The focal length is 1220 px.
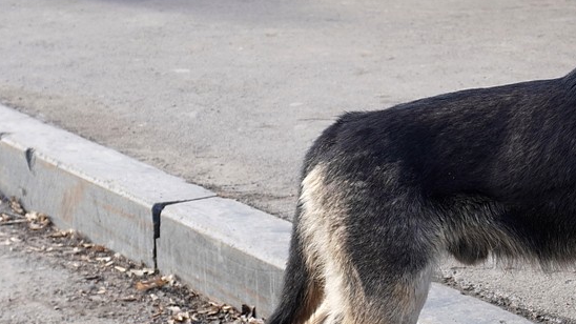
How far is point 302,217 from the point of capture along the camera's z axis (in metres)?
3.46

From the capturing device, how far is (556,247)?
10.9 feet

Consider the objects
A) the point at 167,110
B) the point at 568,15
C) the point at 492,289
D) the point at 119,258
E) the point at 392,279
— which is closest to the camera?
the point at 392,279

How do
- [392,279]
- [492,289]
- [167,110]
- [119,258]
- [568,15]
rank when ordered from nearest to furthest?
[392,279], [492,289], [119,258], [167,110], [568,15]

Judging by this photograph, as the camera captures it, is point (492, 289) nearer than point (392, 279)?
No

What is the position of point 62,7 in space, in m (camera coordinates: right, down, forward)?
(-1.77, -1.21, 9.63)

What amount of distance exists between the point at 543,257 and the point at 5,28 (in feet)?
20.4

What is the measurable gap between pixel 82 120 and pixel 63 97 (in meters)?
0.53

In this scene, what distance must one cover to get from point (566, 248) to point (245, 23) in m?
5.79

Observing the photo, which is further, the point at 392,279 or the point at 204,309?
the point at 204,309

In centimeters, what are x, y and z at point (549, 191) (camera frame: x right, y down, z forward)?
(70, 8, 325)

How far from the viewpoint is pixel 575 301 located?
13.4ft

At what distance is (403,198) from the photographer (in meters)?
3.24

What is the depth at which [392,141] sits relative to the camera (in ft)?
10.9

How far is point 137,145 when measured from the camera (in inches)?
235

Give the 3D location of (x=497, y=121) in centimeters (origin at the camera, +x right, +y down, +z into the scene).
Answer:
(58, -11, 334)

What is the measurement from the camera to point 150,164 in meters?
5.66

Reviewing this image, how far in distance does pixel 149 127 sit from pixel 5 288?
1596 mm

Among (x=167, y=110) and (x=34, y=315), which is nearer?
(x=34, y=315)

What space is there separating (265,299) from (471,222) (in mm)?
1335

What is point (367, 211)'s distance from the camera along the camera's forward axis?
3.26 metres

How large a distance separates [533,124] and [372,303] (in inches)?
25.9

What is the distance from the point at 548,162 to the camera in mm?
3256
